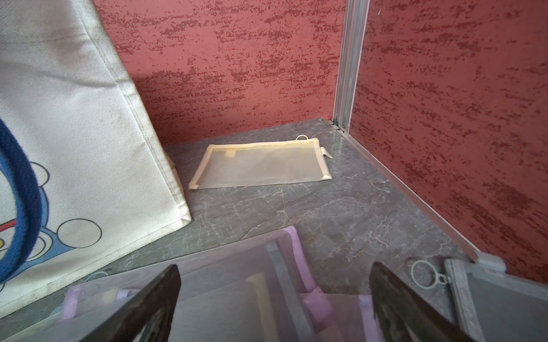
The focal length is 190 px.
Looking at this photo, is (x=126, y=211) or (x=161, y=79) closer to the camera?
(x=126, y=211)

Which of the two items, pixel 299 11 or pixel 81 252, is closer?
pixel 81 252

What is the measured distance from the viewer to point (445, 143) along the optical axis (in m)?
0.28

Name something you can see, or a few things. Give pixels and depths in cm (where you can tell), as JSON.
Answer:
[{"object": "cream pouch", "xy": [260, 164], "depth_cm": 34.7}, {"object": "lilac pouch", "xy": [237, 281]}]

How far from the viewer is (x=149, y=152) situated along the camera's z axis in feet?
0.69

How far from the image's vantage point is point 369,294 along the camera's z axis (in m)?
0.18

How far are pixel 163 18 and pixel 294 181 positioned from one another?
1.148 feet

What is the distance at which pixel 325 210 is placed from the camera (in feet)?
0.86

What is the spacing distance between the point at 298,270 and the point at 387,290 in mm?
129

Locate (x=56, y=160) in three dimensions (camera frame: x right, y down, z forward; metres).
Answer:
(-0.185, -0.006, 0.166)

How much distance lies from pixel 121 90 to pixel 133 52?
0.25 m

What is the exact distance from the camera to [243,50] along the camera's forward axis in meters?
0.39

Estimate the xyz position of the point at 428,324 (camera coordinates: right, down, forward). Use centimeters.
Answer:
(5.0, 4.7, 6.1)

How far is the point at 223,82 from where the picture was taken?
0.41 meters

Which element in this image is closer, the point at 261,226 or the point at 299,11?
the point at 261,226

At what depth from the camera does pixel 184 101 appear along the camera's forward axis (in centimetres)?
41.6

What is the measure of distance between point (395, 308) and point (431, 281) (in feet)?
0.54

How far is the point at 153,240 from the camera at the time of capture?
245mm
